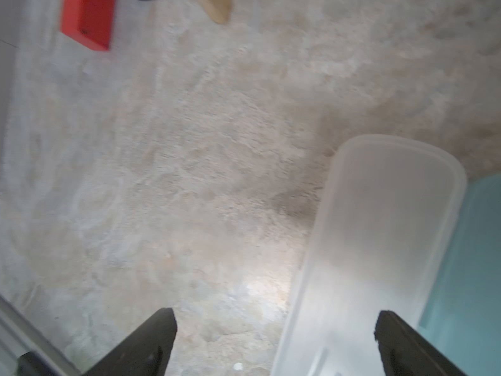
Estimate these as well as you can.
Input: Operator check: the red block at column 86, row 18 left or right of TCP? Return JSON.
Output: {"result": "left"}
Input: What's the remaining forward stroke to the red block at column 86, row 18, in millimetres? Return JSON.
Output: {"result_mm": 193}
